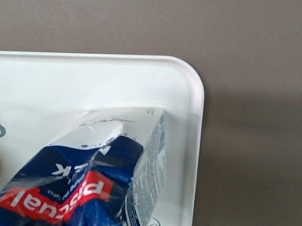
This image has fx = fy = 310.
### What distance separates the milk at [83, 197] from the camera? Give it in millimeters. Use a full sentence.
The z-distance from the camera to the milk at [83, 197] is 113 mm.

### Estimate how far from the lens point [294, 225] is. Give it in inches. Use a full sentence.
Point [294, 225] appears at a camera distance of 11.7 in.

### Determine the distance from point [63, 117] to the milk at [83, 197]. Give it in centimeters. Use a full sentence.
The vector from point [63, 117] to the milk at [83, 197] has a length of 18.5 cm.

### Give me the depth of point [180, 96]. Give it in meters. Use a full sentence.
In this image, the depth of point [180, 96] is roughly 0.273 m.

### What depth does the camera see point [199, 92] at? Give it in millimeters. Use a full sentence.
Seen from the camera, point [199, 92] lies at a depth of 268 mm.

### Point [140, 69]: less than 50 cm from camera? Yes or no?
Yes.

